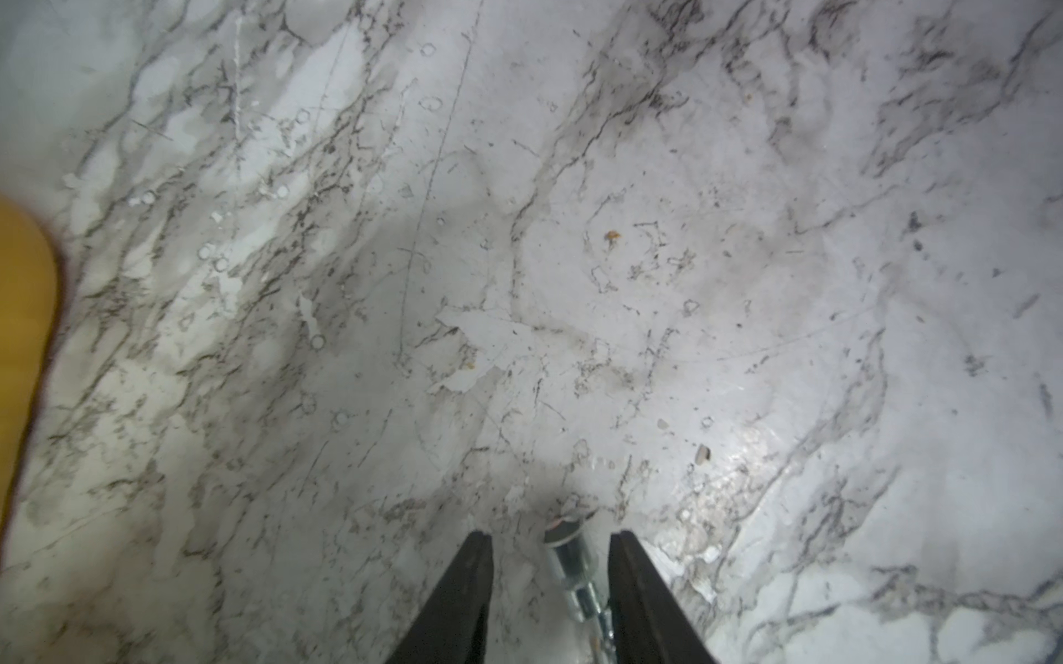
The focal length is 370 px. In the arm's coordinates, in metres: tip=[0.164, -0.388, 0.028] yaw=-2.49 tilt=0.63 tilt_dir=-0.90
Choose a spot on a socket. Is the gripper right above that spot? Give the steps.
Socket: pixel (572, 560)
Where the gripper would land: (544, 526)
Gap right in the image ≈ 0.008 m
Gap up in the image ≈ -0.007 m
Image right, in the arm's axes = (cos(yaw), sin(yaw)) = (cos(-2.49), sin(-2.49)) = (-0.795, -0.606)
Image up, in the arm's axes = (-sin(yaw), cos(yaw)) = (0.606, -0.795)
Move = gap right × image right + gap up × image up = 0.008 × (-0.795, -0.606) + (-0.007) × (0.606, -0.795) = (-0.011, 0.001) m
New position = tip + move = (0.164, -0.388) + (-0.011, 0.001) = (0.153, -0.387) m
Length of the move = √((-0.011)² + 0.001²) = 0.011 m
Lined up (within 0.02 m)? 0.011 < 0.02, so yes
